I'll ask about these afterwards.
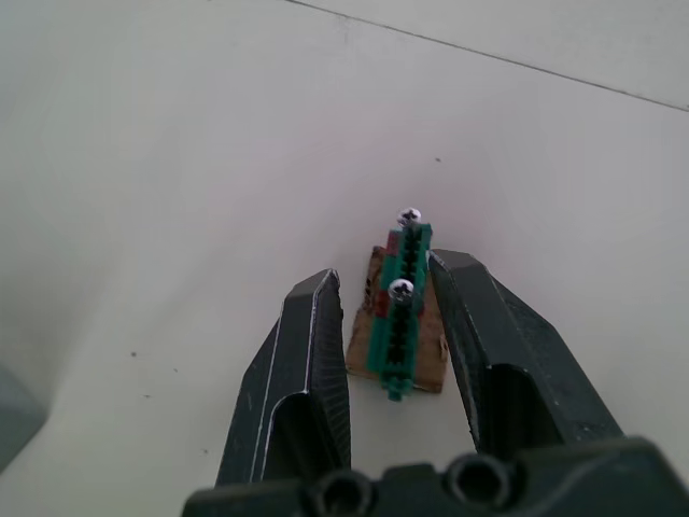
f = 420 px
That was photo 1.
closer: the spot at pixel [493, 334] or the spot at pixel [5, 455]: the spot at pixel [493, 334]
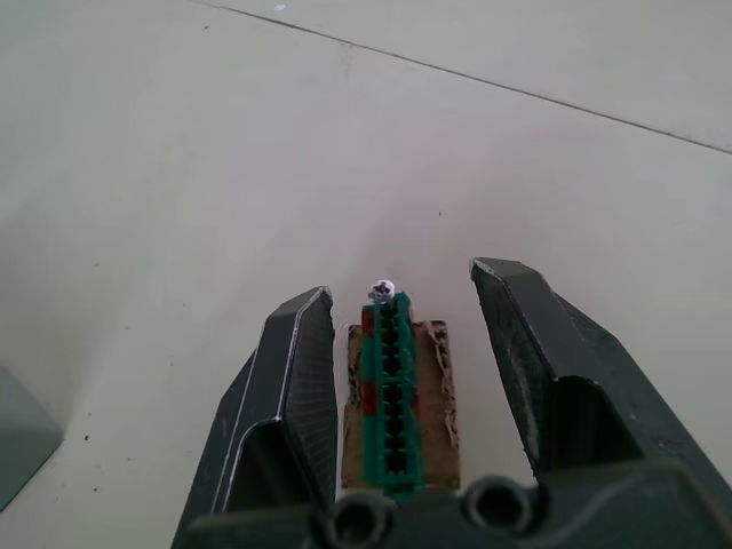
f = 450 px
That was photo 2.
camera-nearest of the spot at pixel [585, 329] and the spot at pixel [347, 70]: the spot at pixel [585, 329]
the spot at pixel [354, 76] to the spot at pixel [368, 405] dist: 13 cm
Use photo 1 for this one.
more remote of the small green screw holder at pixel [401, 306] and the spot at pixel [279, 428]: the small green screw holder at pixel [401, 306]
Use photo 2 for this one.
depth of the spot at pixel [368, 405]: 10 cm
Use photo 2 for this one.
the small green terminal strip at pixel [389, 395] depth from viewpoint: 10 cm
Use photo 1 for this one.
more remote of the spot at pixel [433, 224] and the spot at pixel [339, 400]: the spot at pixel [433, 224]
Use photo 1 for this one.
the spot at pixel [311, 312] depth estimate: 8 cm
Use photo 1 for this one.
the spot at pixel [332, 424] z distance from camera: 7 cm
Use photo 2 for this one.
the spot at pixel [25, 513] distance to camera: 11 cm
